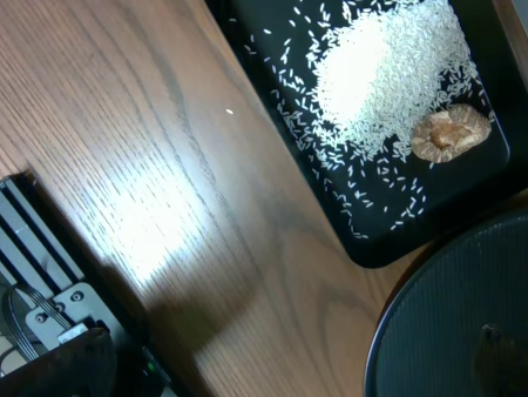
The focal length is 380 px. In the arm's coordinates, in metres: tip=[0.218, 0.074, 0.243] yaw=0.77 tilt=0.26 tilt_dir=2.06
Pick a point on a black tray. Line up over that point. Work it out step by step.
Black tray: at (465, 183)
Going straight down, the gripper lands at: (273, 191)
Gap right in the image ~ 0.176 m
Gap up in the image ~ 0.008 m
Image right, in the arm's axes = (cos(yaw), sin(yaw)) = (cos(0.77), sin(0.77)) = (0.718, 0.696)
Image up, in the arm's axes = (-sin(yaw), cos(yaw)) = (-0.696, 0.718)
Move = gap right * image right + gap up * image up = 0.176 * (0.718, 0.696) + 0.008 * (-0.696, 0.718) = (0.121, 0.128) m
Goal = tip + move = (0.218, 0.074) + (0.121, 0.128) = (0.339, 0.202) m
Length of the move = sqrt(0.121**2 + 0.128**2) = 0.176 m
Lined up before the move (within 0.02 m)? 0.176 >= 0.02, so no
